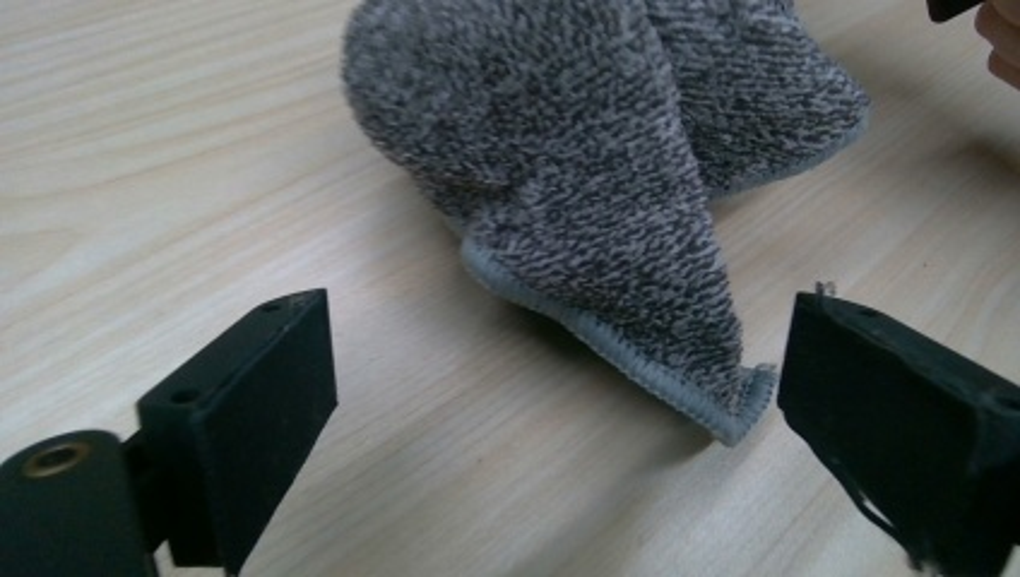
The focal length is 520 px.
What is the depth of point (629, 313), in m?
0.109
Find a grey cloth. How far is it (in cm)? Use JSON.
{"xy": [516, 94], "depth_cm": 10.2}
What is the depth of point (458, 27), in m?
0.099
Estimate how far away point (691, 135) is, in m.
0.128
